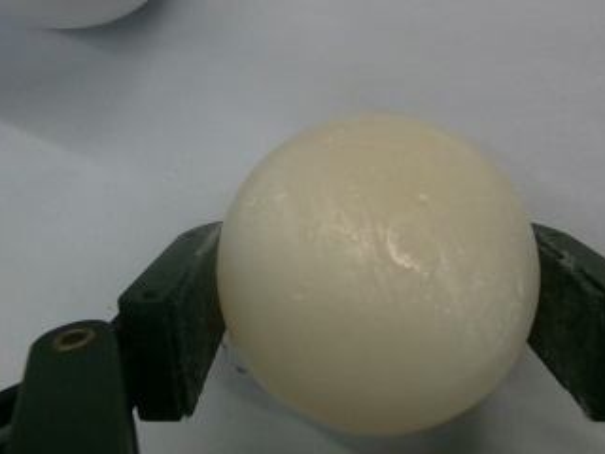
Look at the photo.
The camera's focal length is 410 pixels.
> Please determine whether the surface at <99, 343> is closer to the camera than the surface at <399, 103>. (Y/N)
Y
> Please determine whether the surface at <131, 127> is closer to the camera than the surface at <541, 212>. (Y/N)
N
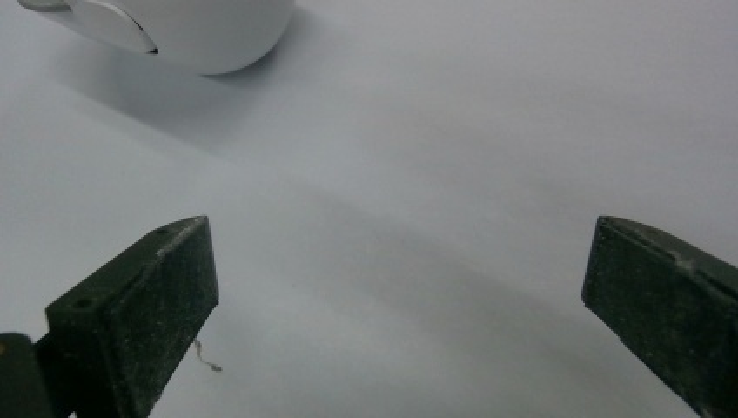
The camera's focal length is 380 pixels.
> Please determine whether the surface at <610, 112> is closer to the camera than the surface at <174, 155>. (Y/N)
Y
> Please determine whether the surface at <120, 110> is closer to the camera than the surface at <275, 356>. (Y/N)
N
